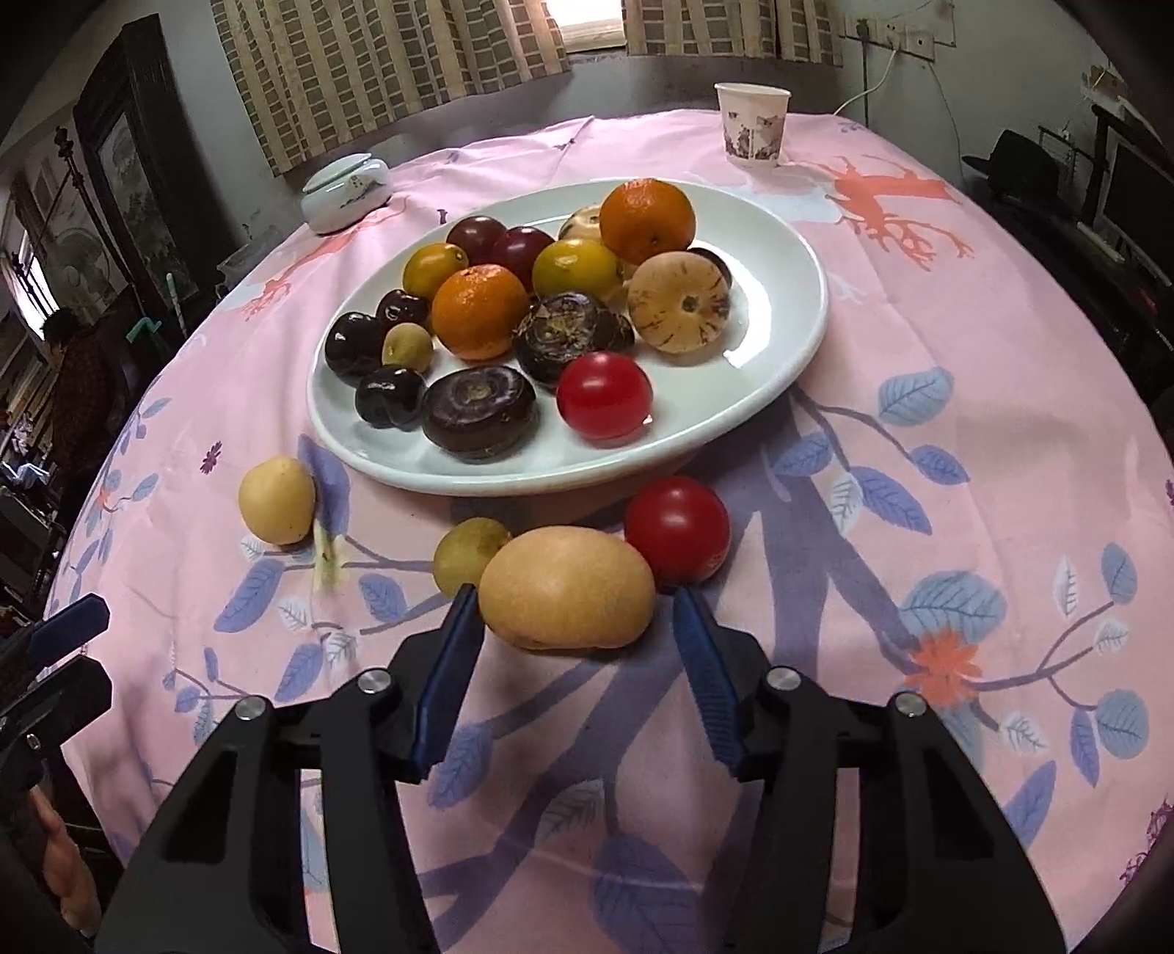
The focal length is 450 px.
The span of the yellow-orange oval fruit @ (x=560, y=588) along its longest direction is 1.7 inches.
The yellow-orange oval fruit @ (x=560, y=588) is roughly 1.2 inches across.
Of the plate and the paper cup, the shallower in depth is the plate.
